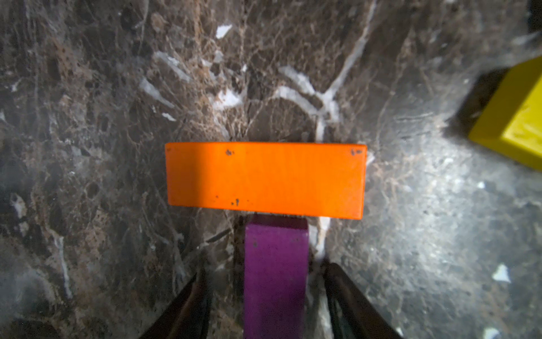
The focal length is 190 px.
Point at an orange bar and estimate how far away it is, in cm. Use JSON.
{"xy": [281, 178], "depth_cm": 8.1}
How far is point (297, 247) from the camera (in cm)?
8.3
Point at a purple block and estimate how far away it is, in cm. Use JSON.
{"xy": [275, 236], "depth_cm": 8.4}
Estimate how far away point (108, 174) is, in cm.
11.4
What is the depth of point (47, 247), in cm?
13.0
